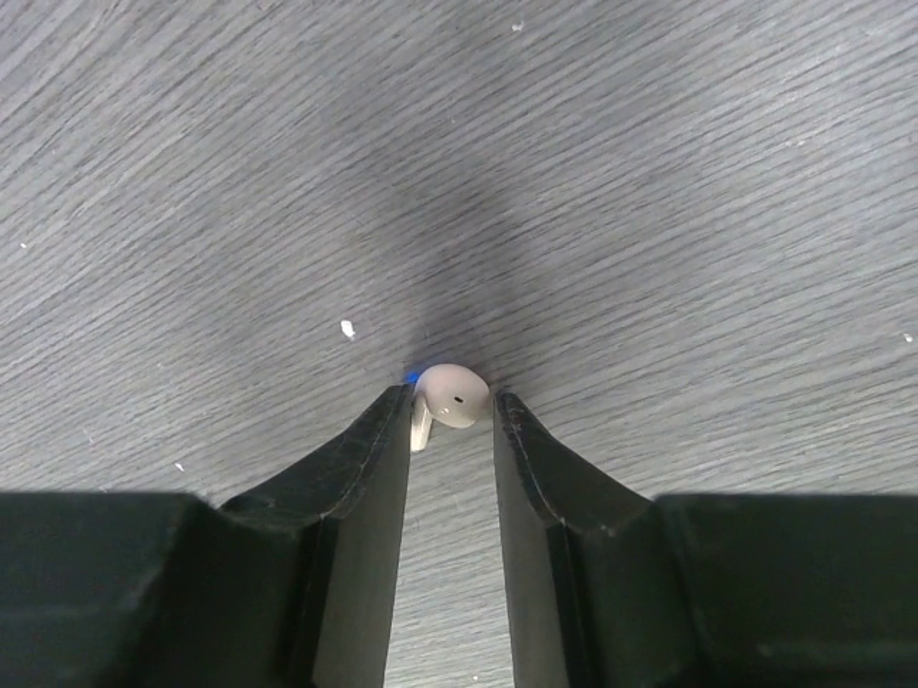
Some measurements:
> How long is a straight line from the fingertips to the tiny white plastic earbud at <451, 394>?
approximately 0.4 centimeters
